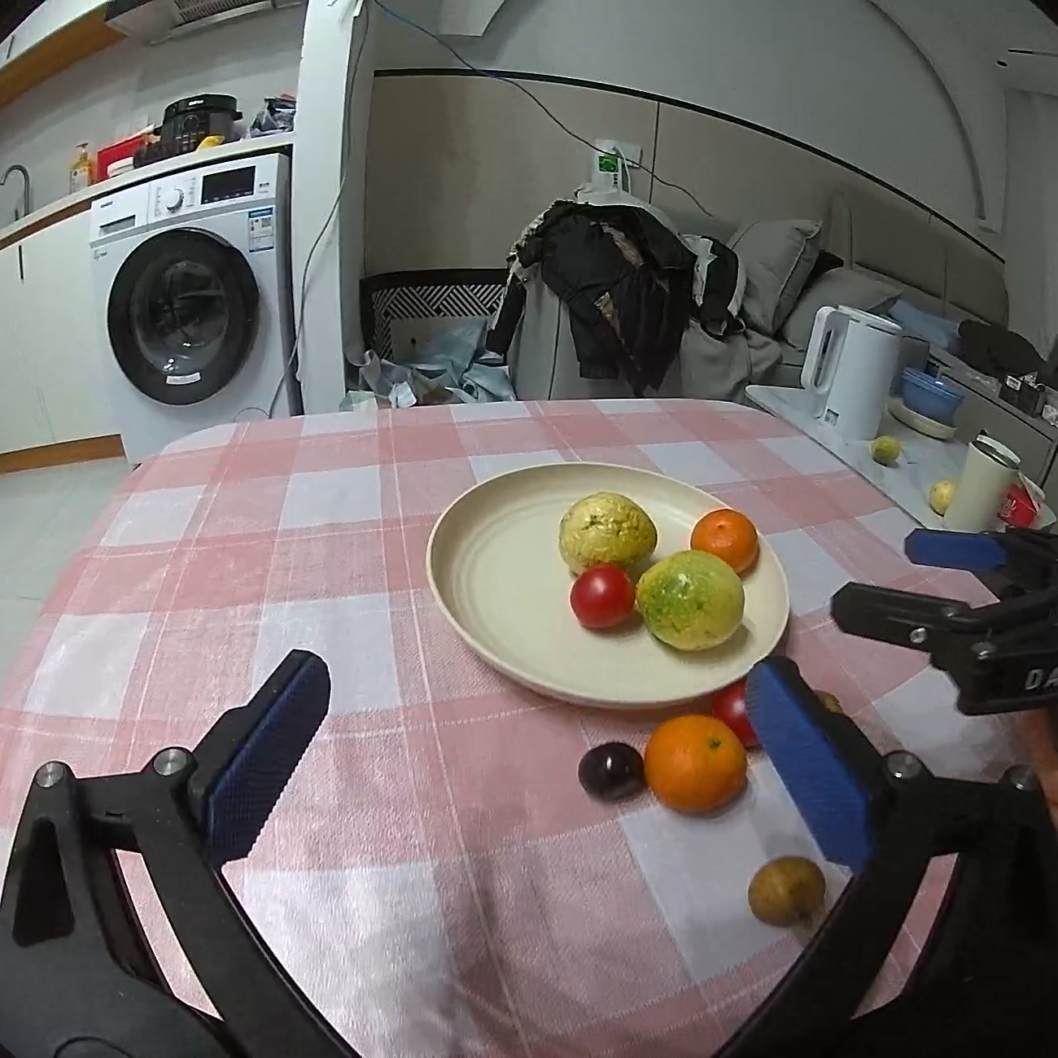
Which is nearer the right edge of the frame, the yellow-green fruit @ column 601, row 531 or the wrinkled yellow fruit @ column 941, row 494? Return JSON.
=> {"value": "the wrinkled yellow fruit"}
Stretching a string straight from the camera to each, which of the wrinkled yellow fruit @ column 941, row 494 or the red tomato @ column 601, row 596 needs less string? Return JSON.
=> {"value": "the red tomato"}
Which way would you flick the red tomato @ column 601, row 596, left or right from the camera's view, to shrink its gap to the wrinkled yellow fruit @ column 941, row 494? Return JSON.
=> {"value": "right"}
